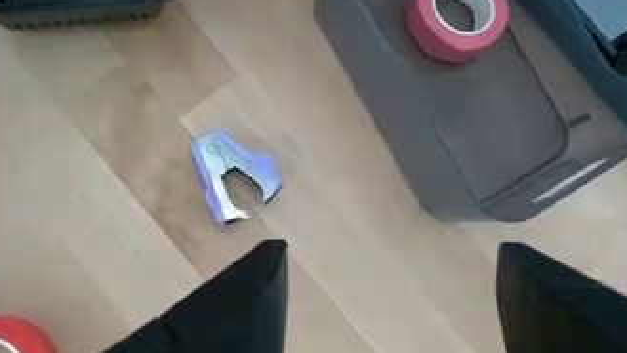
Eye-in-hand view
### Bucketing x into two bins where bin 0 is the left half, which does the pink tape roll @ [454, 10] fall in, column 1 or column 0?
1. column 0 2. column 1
2. column 1

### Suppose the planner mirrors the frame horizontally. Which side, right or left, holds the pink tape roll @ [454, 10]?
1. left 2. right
1. left

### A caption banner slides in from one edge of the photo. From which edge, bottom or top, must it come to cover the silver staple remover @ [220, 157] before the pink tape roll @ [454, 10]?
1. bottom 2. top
1. bottom

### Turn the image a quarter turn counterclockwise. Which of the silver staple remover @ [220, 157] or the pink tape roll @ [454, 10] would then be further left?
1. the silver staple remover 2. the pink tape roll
2. the pink tape roll

